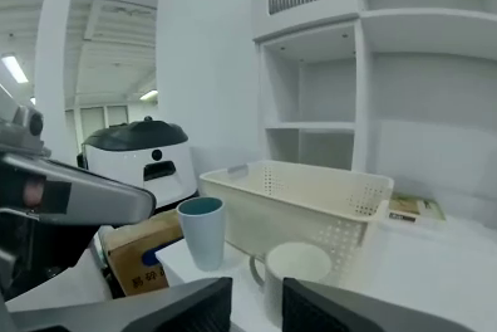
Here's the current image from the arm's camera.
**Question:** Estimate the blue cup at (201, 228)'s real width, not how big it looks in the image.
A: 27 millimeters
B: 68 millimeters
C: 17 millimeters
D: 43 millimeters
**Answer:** B

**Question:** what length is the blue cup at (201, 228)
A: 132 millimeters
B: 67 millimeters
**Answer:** A

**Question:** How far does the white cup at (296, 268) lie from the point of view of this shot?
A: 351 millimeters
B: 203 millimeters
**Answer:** B

